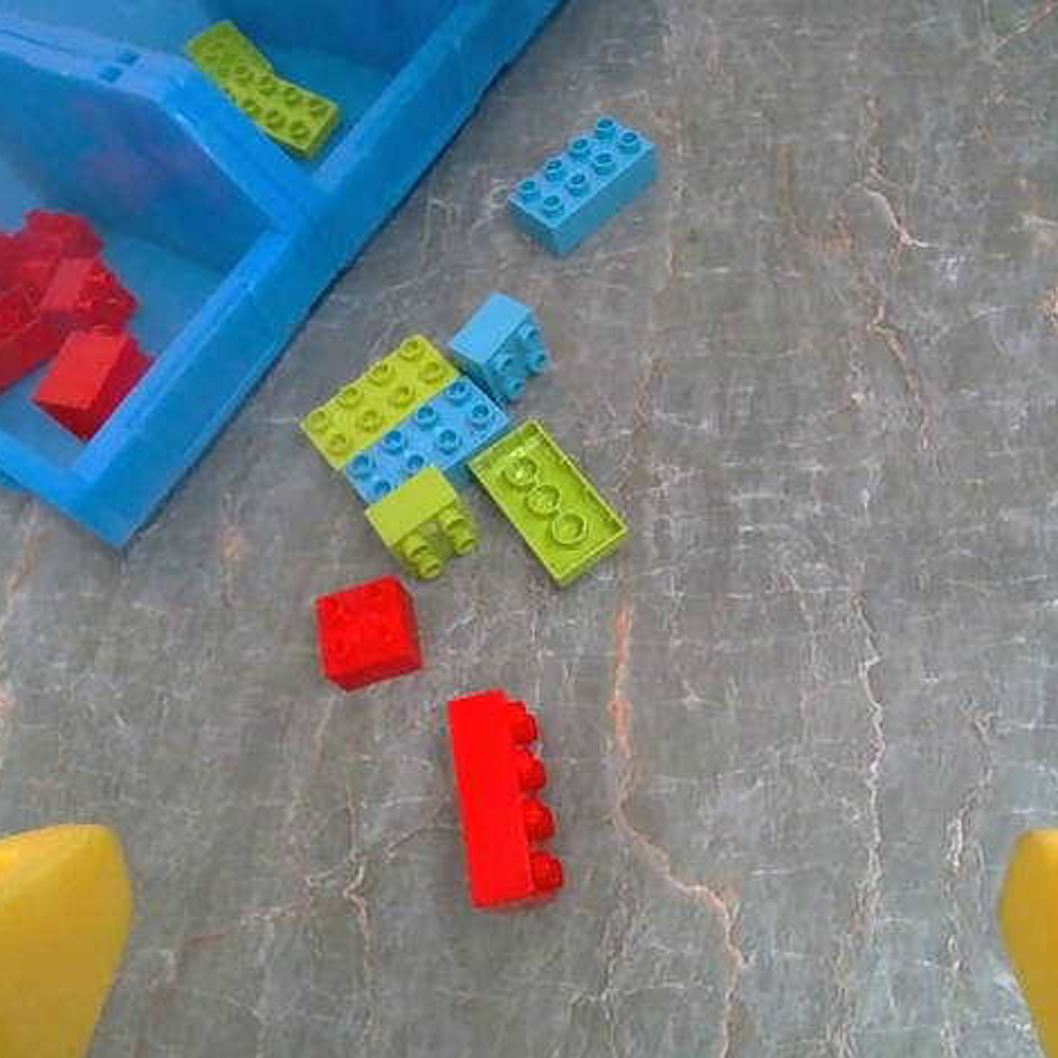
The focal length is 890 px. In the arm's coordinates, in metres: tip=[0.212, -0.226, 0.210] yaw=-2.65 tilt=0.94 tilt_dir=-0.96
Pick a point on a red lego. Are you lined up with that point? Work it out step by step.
Red lego: pixel (502, 798)
Going straight down, the gripper lands at: (675, 951)
Gap right in the picture: about -0.049 m
Gap up in the picture: about 0.042 m
Picture right, in the arm's axes = (cos(yaw), sin(yaw)) = (cos(-2.65), sin(-2.65)) = (-0.882, -0.472)
Picture up, in the arm's axes = (-sin(yaw), cos(yaw)) = (0.472, -0.882)
Move = gap right * picture right + gap up * picture up = -0.049 * (-0.882, -0.472) + 0.042 * (0.472, -0.882) = (0.063, -0.014) m
New position = tip + move = (0.212, -0.226) + (0.063, -0.014) = (0.275, -0.240) m
Distance to move = sqrt(0.063^2 + (-0.014)^2) = 0.065 m
Lined up (within 0.02 m)? 0.065 >= 0.02, so no
